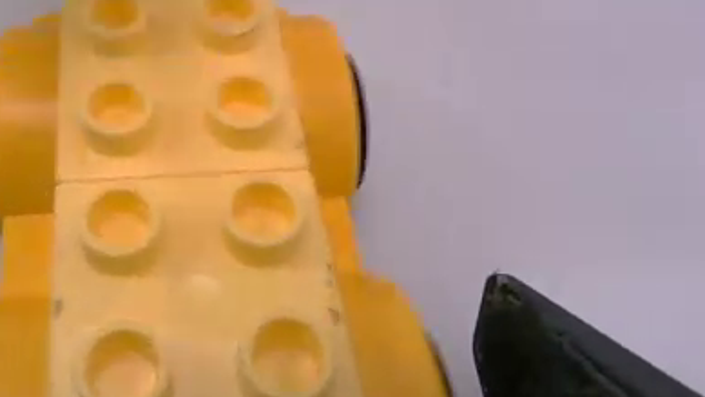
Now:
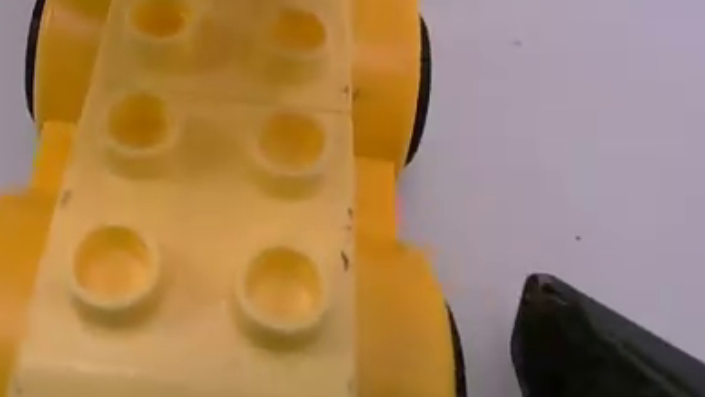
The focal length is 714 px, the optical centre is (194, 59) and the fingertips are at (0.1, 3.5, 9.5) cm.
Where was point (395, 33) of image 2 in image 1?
[328, 76]
